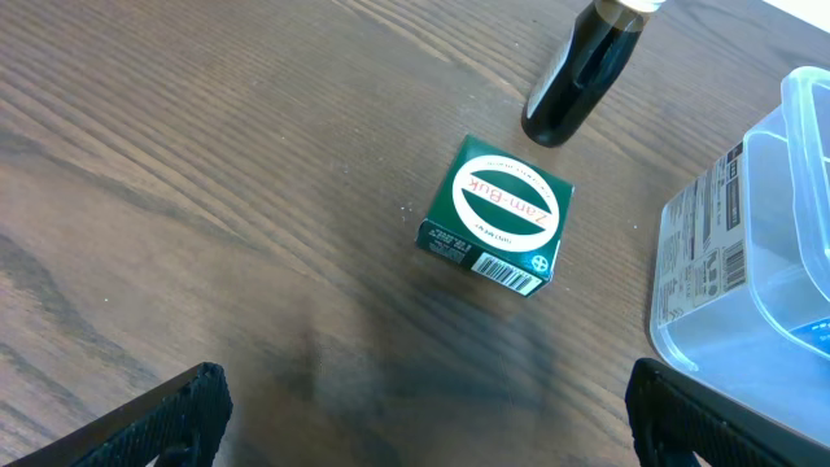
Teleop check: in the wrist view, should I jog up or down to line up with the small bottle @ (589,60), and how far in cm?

5.8 centimeters up

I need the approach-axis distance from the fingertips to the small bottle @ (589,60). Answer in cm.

roughly 16.3 centimeters

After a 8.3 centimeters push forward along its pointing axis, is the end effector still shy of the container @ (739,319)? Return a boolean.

false

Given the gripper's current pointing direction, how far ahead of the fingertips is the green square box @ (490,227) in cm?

roughly 10.9 centimeters

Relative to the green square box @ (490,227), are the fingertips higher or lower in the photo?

lower

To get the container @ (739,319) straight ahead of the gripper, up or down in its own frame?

down

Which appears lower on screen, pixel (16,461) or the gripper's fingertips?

pixel (16,461)

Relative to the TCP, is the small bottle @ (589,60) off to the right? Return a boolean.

true

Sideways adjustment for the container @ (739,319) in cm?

12.5 centimeters to the right

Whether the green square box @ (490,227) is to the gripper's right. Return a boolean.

true

